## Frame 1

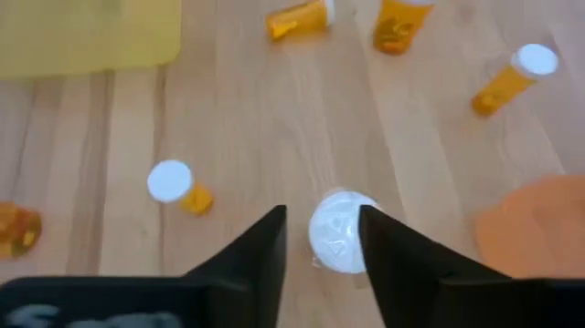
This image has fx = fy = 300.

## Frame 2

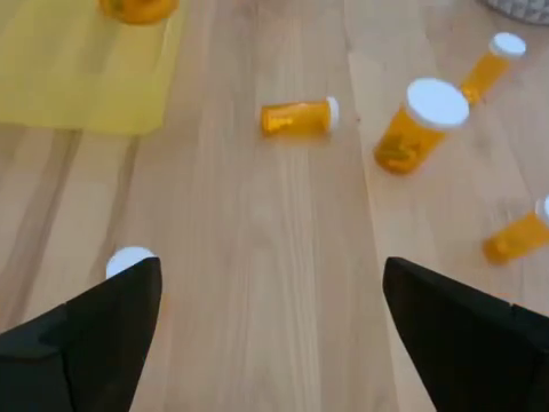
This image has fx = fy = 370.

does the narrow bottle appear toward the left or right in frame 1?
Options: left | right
left
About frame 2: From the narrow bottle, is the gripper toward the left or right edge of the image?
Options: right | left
left
